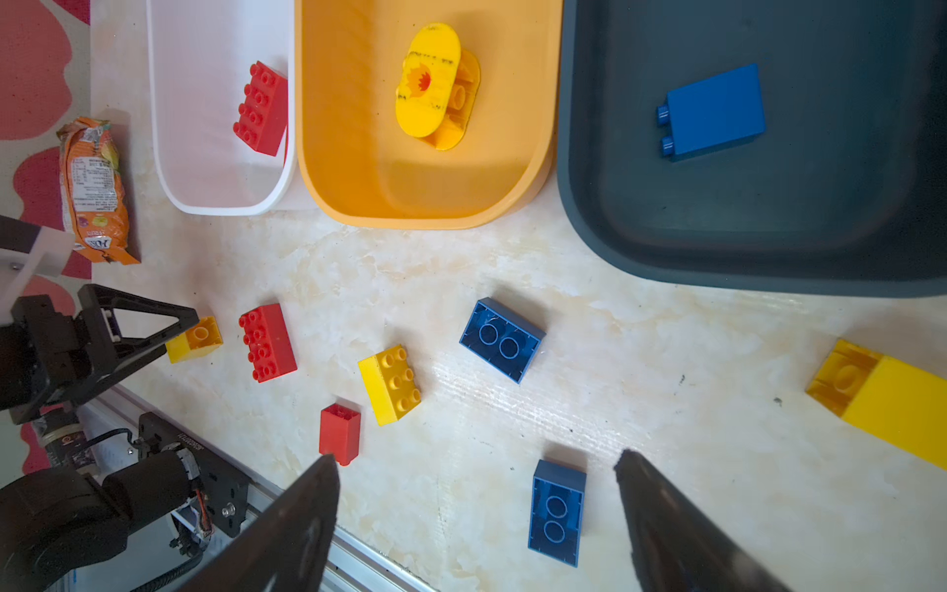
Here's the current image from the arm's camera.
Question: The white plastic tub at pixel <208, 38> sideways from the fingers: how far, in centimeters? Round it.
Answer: 24 left

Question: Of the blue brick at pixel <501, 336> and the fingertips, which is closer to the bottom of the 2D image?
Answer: The fingertips

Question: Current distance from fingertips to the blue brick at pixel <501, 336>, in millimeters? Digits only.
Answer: 127

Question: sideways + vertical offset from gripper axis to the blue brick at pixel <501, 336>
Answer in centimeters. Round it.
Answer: 2 right / 4 down

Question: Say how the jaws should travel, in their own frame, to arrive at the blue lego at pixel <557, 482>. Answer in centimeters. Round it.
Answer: 5 right / 11 down / 7 forward

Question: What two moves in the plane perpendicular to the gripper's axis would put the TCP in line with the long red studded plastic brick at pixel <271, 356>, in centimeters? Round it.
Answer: 19 left / 11 down

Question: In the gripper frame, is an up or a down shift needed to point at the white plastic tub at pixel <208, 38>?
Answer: up

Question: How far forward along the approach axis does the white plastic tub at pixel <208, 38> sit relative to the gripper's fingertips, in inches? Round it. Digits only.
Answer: 12

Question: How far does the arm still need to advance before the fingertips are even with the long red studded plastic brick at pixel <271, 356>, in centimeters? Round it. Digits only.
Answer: 19

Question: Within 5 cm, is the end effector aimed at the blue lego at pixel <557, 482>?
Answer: No

